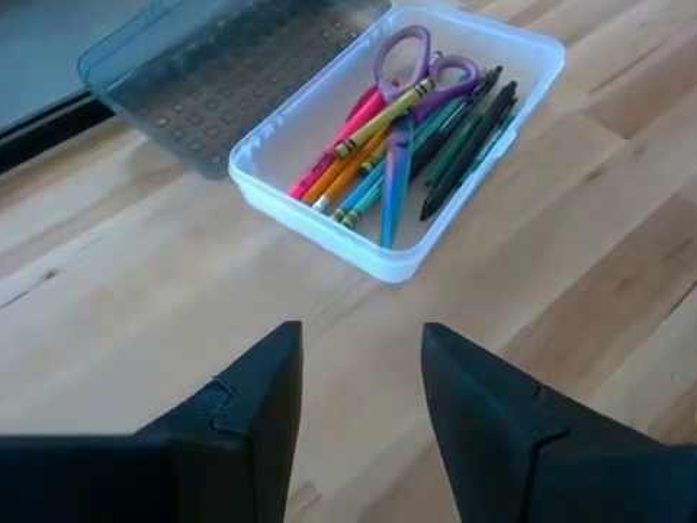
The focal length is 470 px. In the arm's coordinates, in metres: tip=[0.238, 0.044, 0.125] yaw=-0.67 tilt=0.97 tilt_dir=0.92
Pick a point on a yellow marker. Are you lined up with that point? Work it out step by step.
Yellow marker: at (395, 109)
Where the gripper would land if it went straight down: (356, 472)
Error right in the picture ≈ 0.033 m
Error up in the picture ≈ 0.223 m
Picture right, in the arm's axes = (cos(yaw), sin(yaw)) = (cos(-0.67), sin(-0.67)) = (0.784, -0.621)
Picture up, in the arm's axes = (-sin(yaw), cos(yaw)) = (0.621, 0.784)
Move = error right × picture right + error up × picture up = 0.033 × (0.784, -0.621) + 0.223 × (0.621, 0.784) = (0.164, 0.154) m
New position = tip + move = (0.238, 0.044) + (0.164, 0.154) = (0.402, 0.198) m
Distance to move = √(0.164² + 0.154²) = 0.225 m
Lined up (within 0.02 m)? 0.225 ≥ 0.02, so no
